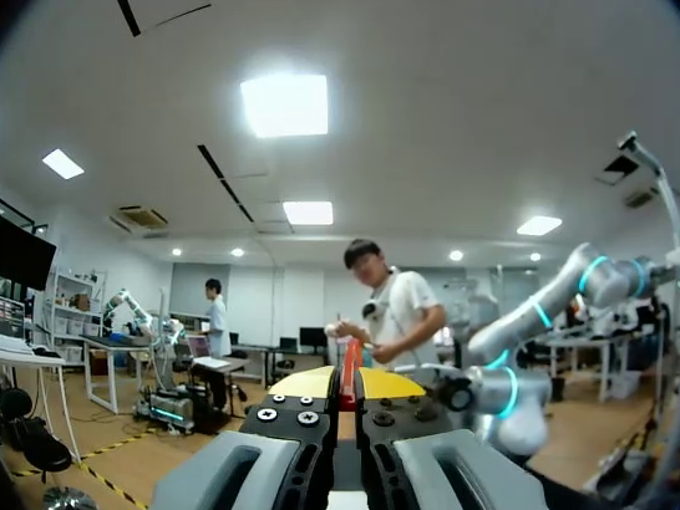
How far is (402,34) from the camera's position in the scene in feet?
3.579

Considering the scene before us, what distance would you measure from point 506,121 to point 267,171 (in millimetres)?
2274

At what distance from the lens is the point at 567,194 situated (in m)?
2.552

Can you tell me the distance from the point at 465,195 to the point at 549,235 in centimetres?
276.9

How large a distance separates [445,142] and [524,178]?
4.111 feet

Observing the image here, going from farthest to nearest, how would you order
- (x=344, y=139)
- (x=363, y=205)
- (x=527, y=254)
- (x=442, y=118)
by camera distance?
(x=527, y=254) → (x=363, y=205) → (x=344, y=139) → (x=442, y=118)

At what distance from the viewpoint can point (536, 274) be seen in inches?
197.99

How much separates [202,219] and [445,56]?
3.594 meters

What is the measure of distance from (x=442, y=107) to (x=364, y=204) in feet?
5.661

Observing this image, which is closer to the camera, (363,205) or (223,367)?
(223,367)

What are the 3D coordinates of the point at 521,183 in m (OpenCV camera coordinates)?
(2.135, -0.856, 2.510)

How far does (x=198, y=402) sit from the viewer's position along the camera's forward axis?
2009 millimetres

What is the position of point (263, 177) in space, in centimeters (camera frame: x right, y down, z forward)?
(-80.5, -81.2, 260.2)

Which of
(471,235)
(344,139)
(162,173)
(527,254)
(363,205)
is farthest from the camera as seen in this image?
(527,254)

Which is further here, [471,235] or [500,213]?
[471,235]

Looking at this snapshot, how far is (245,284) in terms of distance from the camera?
5.540 meters

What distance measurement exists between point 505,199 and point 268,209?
3112 mm

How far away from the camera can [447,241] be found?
13.848 ft

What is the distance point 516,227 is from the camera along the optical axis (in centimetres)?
372.4

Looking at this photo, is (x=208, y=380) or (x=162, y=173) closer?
(x=162, y=173)

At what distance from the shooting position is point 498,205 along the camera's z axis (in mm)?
3083

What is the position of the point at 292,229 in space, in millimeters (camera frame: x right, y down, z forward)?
(-738, -391, 4008)

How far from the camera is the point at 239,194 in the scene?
2.921 m
